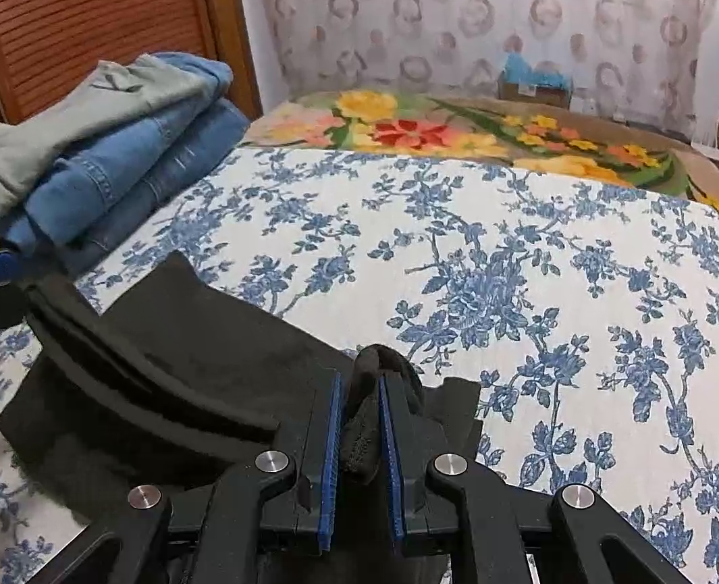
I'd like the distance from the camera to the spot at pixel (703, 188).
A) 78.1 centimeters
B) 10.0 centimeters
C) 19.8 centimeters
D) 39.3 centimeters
A
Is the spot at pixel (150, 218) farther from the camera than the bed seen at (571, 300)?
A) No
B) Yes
B
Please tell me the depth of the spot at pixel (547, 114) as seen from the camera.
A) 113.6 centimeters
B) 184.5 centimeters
A
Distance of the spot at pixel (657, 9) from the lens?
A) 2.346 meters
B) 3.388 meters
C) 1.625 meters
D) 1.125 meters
D
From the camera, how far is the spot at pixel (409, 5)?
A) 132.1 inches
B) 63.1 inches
B
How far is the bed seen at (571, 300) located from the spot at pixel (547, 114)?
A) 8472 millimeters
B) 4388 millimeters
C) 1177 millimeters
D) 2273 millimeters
C
